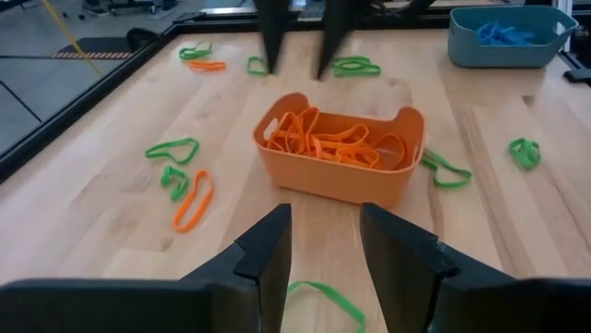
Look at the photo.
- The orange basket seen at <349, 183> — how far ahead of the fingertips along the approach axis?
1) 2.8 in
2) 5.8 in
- 2
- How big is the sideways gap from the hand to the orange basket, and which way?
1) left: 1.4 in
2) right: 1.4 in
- 2
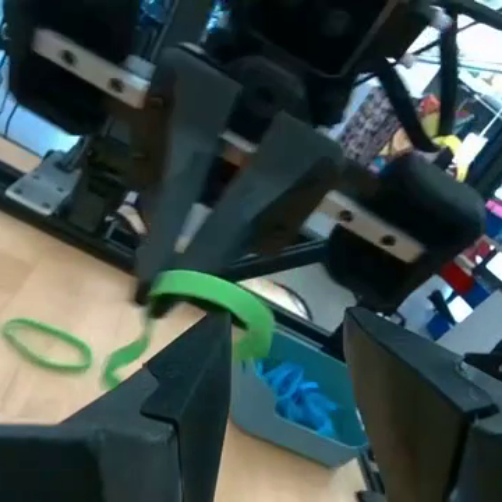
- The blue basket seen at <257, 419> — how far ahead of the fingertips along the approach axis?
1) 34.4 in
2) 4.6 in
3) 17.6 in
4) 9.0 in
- 4
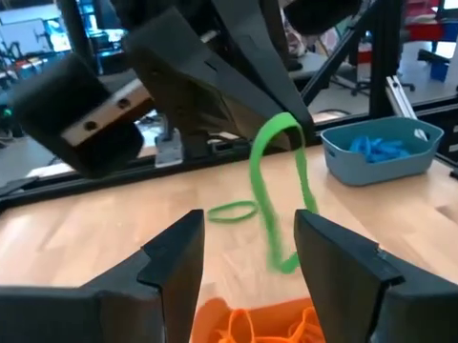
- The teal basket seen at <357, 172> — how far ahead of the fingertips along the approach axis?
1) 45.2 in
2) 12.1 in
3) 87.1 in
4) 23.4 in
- 2
